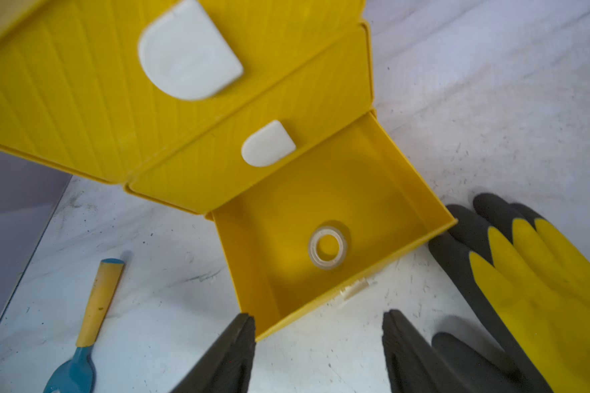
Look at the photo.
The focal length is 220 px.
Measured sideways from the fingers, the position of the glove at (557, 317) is 167 mm to the right.
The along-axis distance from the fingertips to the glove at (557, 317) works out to 43 mm.
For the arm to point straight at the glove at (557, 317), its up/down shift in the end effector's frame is 53 mm down.
